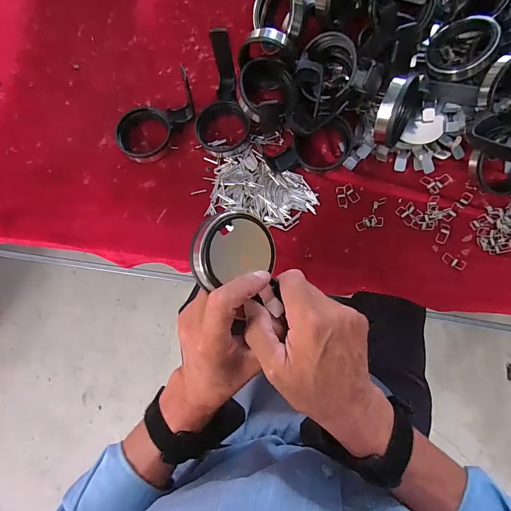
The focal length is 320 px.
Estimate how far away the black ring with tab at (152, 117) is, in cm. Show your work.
Edges: (120, 149), (190, 89)
Actual span: about 11.3 cm
Span in pixels = sqrt((190 - 120)^2 + (149 - 89)^2) = 92 px
Distance = focal length * actual span / span in pixels = 320 * 11.3 / 92 = 39.3 cm
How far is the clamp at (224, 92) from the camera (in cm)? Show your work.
Edges: (223, 29), (222, 156)
Actual span: about 15.8 cm
Span in pixels = sqrt((223 - 222)^2 + (156 - 29)^2) = 127 px
Distance = focal length * actual span / span in pixels = 320 * 15.8 / 127 = 39.8 cm
